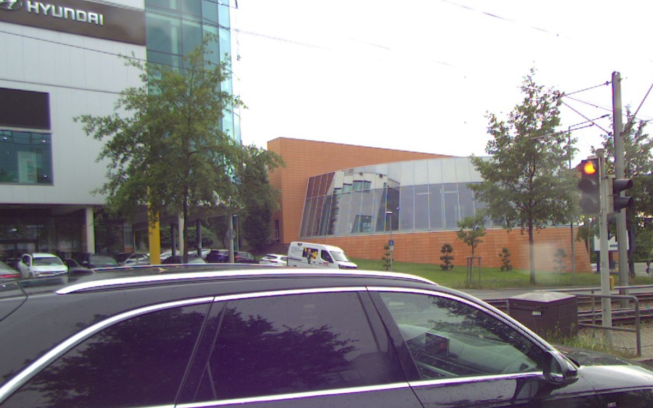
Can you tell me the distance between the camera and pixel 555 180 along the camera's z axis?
34338 millimetres

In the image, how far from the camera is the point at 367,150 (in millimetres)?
72191

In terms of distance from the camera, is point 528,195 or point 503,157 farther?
point 503,157

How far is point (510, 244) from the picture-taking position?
52.7 metres

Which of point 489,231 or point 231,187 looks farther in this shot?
point 489,231

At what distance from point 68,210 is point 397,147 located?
152 ft

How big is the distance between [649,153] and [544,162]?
46.3 ft

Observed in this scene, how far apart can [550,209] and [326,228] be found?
2915cm

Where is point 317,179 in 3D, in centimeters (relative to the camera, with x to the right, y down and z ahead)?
(-102, -274, 6337)

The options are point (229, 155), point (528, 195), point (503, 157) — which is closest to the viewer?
point (229, 155)

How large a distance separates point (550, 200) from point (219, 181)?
2313cm

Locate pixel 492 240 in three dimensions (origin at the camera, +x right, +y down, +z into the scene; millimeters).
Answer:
(16352, 3480, 52654)

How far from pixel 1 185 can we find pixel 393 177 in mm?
35978

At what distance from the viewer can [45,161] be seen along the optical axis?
31472 millimetres

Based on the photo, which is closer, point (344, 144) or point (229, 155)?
point (229, 155)

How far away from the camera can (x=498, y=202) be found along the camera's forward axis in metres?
37.3

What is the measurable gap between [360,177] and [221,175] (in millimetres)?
35267

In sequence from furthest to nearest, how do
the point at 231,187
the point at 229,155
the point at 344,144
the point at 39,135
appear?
the point at 344,144 → the point at 39,135 → the point at 231,187 → the point at 229,155

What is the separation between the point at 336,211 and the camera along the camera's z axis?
59.2m

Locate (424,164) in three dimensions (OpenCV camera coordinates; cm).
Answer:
(1007, -386, 5558)

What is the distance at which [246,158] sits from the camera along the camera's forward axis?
25.3 meters

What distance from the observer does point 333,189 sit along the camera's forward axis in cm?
6070

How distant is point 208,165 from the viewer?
73.8 feet
